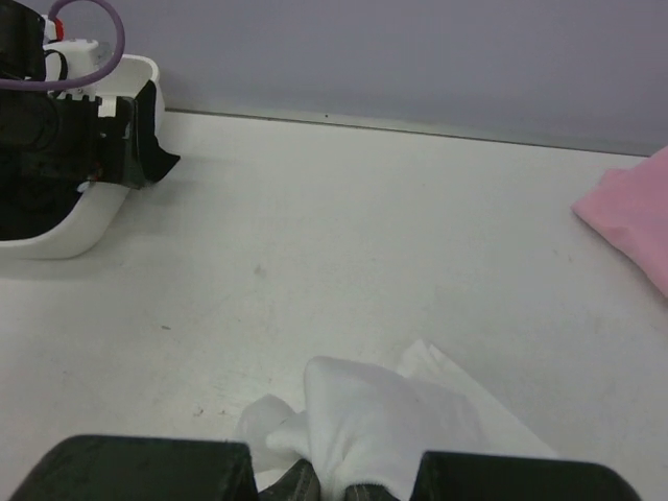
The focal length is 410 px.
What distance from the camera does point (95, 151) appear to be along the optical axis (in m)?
0.431

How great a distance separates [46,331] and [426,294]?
44.6cm

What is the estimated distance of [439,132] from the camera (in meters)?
0.539

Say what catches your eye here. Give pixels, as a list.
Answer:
- white t-shirt (365, 419)

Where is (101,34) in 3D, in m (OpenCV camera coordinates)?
(-0.357, -0.332, 0.630)

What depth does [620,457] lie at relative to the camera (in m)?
0.356

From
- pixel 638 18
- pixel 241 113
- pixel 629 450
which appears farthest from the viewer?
pixel 241 113

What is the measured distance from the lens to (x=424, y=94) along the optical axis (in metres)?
0.580

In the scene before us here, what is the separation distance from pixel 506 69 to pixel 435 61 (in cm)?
9.0

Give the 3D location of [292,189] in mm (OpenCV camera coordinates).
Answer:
(-50, -76, 528)

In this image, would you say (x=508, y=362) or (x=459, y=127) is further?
(x=459, y=127)

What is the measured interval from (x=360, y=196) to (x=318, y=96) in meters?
0.211

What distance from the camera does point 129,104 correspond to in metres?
0.431

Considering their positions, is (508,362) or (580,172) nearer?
(508,362)

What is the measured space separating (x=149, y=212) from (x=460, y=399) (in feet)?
1.435

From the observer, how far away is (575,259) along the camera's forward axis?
1.441ft

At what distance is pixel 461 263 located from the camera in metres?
0.455

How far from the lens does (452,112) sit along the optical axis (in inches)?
23.35
